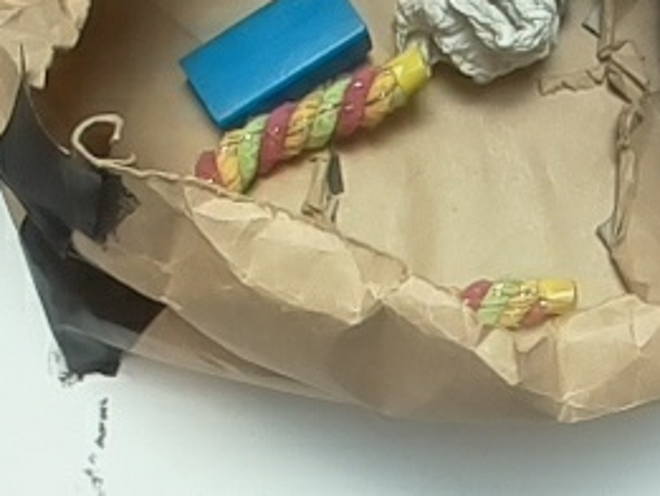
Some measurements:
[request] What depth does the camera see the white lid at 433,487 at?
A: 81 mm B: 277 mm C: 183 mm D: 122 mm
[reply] B: 277 mm
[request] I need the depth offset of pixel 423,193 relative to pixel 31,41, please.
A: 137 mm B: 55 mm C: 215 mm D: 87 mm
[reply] D: 87 mm
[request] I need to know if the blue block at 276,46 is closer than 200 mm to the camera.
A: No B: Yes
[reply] A: No
